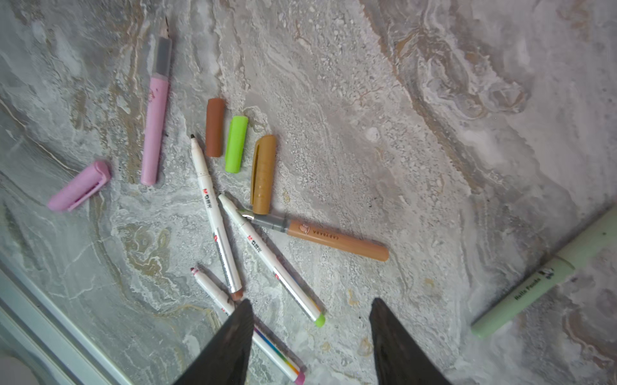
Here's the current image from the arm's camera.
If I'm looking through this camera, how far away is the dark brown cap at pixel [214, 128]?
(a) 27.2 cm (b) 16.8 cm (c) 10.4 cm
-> (b)
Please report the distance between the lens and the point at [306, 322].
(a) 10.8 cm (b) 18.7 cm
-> (b)
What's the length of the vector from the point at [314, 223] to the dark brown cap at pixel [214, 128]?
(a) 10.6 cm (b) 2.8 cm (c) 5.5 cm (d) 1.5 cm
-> (a)
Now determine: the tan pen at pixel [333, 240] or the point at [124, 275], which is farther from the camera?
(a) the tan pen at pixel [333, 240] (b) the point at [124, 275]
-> (b)
